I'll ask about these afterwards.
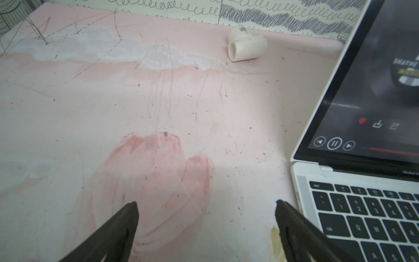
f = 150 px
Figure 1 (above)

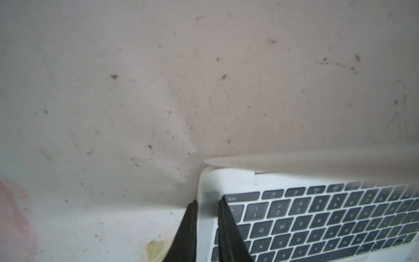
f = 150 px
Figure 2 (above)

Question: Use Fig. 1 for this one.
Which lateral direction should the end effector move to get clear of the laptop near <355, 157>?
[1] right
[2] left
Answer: 2

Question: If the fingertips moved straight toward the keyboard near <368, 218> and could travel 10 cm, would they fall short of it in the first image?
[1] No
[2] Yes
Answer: 2

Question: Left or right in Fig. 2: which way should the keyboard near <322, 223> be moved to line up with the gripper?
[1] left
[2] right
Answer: 1

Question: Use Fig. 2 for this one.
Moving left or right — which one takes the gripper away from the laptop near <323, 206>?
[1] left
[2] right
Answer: 1

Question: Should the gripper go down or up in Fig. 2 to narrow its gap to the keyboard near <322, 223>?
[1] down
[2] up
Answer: 1

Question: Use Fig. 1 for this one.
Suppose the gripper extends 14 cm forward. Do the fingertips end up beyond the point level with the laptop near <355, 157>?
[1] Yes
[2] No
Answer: 1

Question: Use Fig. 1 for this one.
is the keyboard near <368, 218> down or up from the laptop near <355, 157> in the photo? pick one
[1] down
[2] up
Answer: 1

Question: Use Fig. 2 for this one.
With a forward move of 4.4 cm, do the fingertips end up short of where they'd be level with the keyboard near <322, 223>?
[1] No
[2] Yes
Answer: 1

